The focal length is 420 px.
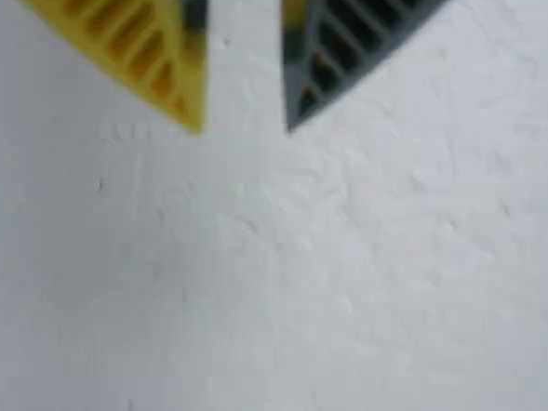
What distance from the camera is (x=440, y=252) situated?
24.3 centimetres

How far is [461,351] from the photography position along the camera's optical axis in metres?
0.227

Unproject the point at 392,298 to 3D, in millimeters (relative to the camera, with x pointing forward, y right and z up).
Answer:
(236, 65, -52)

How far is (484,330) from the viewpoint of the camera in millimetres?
230

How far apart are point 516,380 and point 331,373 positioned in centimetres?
9.6

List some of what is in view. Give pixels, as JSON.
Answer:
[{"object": "white board", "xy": [346, 288]}]

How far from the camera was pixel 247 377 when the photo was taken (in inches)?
8.91

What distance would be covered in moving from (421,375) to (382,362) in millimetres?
20

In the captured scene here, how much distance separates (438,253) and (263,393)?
0.405 feet

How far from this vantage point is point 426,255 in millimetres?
242

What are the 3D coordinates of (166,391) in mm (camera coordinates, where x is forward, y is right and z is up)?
(226, -58, -99)

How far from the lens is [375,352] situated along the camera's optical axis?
0.228 m

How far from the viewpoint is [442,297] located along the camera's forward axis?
0.236m

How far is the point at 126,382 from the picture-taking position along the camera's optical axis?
22.7 cm

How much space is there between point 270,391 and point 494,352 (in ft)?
0.393
